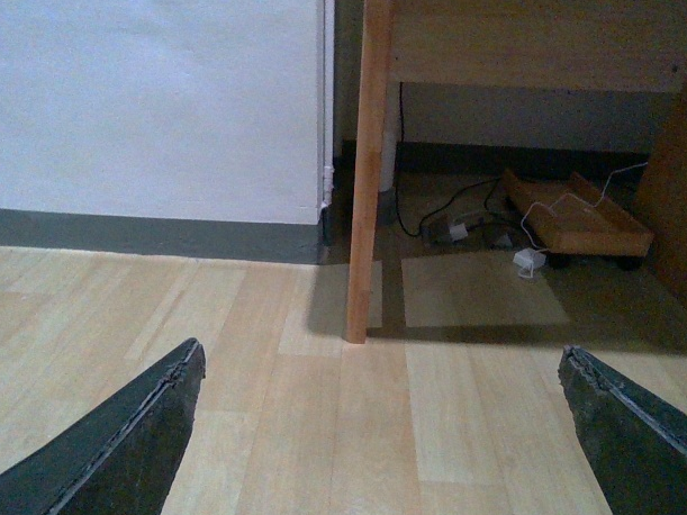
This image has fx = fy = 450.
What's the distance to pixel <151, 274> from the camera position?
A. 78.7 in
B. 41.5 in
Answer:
B.
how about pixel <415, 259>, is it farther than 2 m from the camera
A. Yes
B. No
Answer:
B.
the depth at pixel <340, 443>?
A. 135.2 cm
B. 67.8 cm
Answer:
B.
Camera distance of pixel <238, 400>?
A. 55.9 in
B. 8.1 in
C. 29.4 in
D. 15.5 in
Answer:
C.
